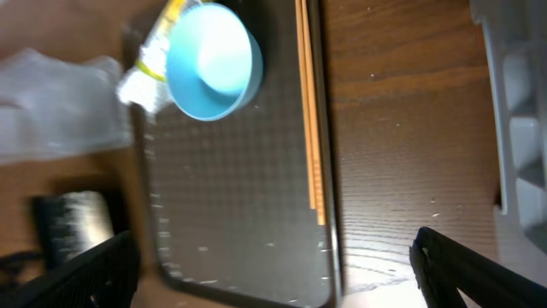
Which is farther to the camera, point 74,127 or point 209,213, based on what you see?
point 74,127

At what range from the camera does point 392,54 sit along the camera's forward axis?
256 mm

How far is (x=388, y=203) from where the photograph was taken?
27.6cm

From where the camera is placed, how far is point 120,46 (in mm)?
423

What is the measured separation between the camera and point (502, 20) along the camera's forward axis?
181mm

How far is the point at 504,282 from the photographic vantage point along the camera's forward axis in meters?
0.064

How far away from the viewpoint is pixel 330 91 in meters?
0.287

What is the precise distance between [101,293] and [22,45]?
2.318 feet

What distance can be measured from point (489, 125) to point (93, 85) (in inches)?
20.27

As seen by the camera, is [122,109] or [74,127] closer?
[122,109]

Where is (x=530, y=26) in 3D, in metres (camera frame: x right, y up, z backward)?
(0.154, 0.075, -0.164)

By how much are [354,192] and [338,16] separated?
0.179 m

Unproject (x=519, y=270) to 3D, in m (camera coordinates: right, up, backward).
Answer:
(0.210, -0.100, -0.233)

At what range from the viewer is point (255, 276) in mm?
360

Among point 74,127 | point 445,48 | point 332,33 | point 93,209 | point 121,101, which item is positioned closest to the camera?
point 445,48

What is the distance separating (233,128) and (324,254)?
18.2 cm

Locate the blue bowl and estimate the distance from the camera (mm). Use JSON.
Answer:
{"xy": [212, 62], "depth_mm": 343}

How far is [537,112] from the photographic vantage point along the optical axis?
16.9cm
